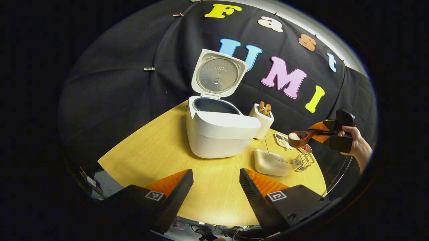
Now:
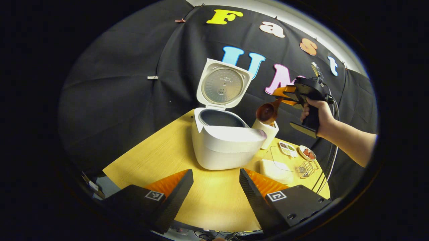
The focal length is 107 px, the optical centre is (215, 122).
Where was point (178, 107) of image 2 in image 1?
[174, 97]
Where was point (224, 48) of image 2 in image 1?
[221, 40]
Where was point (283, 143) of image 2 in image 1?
[279, 135]
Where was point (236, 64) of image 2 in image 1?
[233, 55]
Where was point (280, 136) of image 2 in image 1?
[275, 126]
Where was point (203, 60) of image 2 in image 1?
[199, 51]
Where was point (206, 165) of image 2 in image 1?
[200, 153]
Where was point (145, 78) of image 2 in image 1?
[142, 70]
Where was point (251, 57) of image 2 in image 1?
[248, 49]
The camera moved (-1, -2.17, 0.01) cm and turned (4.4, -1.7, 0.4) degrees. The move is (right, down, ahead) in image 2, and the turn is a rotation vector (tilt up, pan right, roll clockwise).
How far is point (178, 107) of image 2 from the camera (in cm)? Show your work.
In image 1: (174, 97)
Lens distortion: too large to triangulate
Estimated depth ≈ 87.3 cm
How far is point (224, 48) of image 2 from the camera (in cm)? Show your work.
In image 1: (221, 40)
Lens distortion: too large to triangulate
Estimated depth ≈ 63.7 cm
